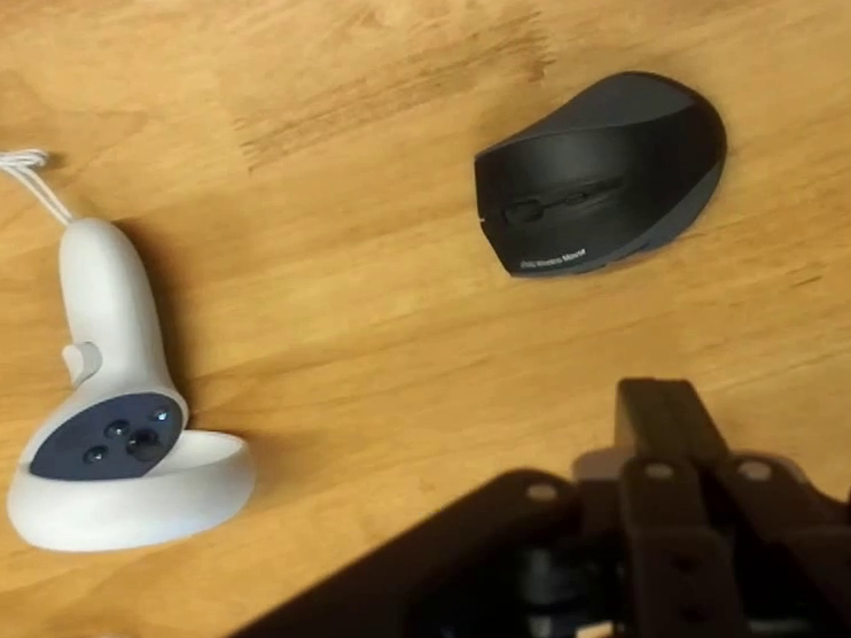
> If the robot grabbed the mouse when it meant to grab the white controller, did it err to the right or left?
right
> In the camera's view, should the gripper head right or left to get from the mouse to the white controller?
left
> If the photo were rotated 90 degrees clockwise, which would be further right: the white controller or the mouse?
the mouse
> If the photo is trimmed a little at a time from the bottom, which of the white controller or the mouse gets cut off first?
the white controller
